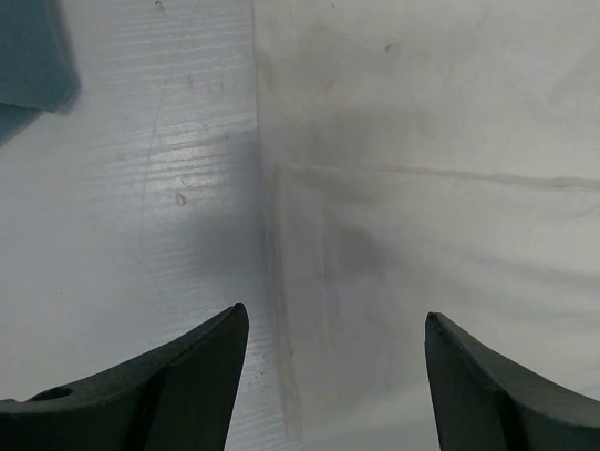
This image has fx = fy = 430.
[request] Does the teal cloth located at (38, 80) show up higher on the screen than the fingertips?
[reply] yes
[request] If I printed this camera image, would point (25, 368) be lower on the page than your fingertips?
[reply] yes
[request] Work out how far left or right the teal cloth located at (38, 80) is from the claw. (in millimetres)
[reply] left by 116
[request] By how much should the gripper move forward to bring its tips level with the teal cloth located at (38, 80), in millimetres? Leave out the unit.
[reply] 78
